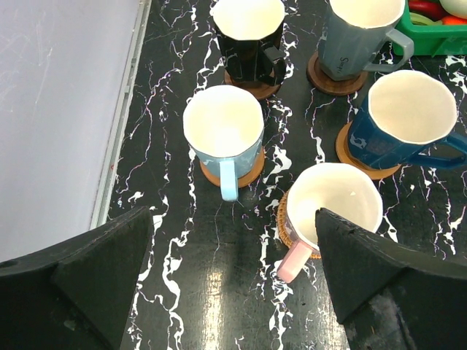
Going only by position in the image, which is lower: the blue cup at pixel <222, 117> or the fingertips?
The fingertips.

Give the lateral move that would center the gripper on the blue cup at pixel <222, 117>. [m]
0.012 left

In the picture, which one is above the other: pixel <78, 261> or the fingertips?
The fingertips.

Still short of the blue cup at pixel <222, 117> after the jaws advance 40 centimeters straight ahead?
No.

